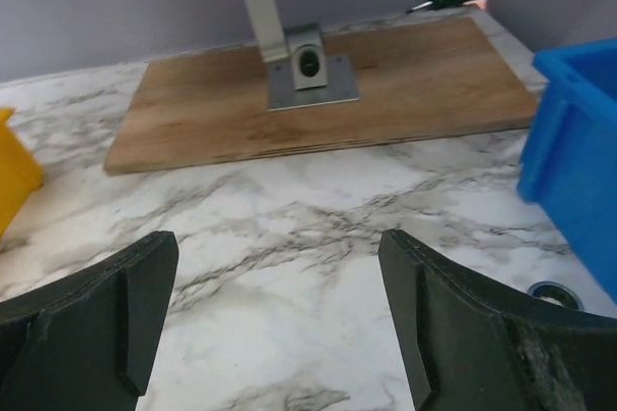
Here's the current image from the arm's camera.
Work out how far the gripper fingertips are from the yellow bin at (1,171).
About 34.8 centimetres.
